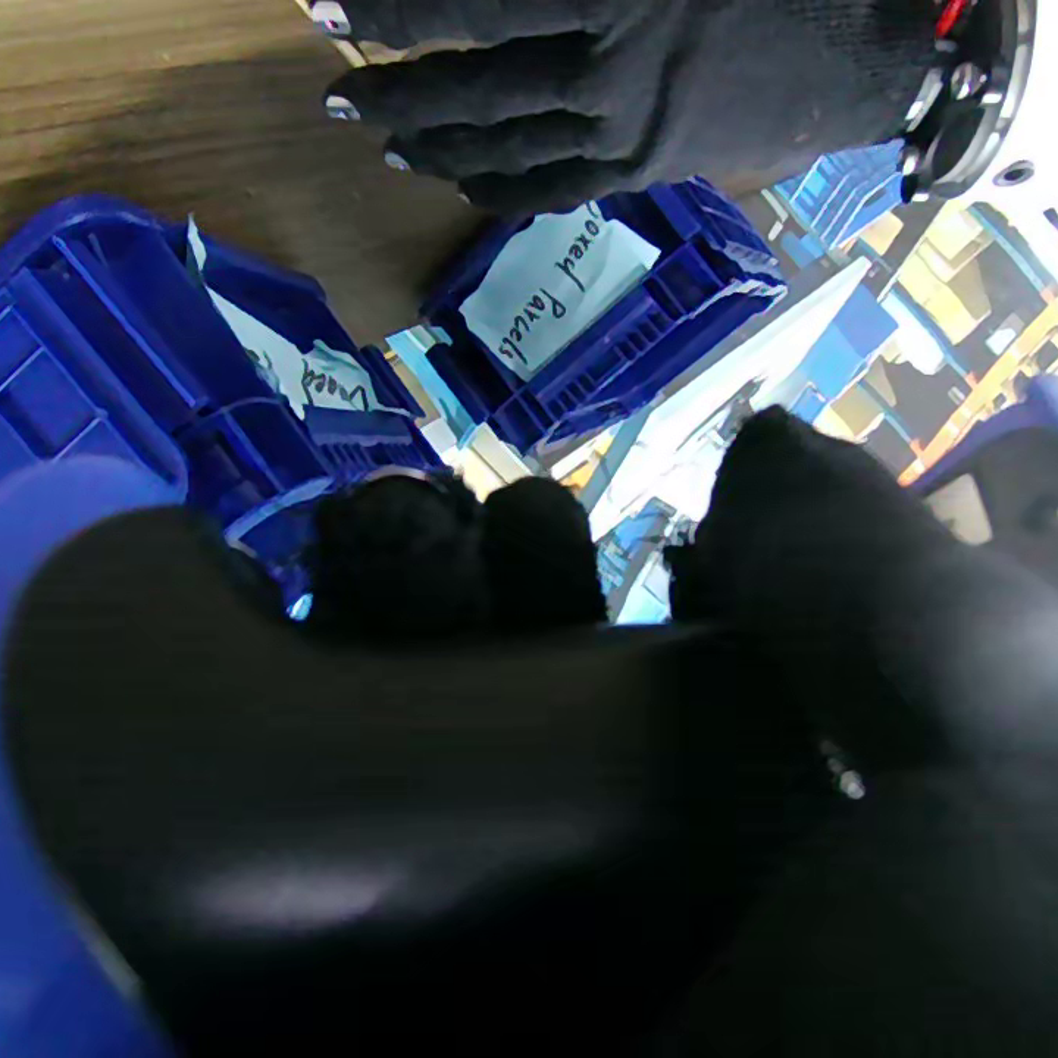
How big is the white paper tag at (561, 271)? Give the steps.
Real size: about 12.9 cm
Endpoints: (482, 342), (619, 221)
Size in pixels = sqrt((619 - 482)^2 + (342 - 221)^2) = 183 px
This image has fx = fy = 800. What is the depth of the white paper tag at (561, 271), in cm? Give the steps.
Distance from the camera = focal length * real size / size in pixels = 800 * 12.9 / 183 = 56.4 cm
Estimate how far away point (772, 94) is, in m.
0.244
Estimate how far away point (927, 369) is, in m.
1.044
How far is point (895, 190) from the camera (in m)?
1.102
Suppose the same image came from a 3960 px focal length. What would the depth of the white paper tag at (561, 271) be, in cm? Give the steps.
Distance from the camera = focal length * real size / size in pixels = 3960 * 12.9 / 183 = 279.1 cm
